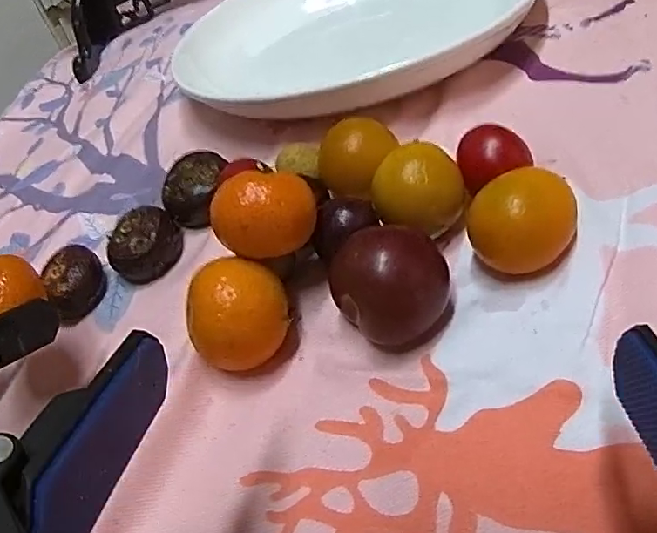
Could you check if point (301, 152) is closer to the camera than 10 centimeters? no
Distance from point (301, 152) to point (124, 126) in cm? 20.2 centimeters
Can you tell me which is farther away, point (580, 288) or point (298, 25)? point (298, 25)
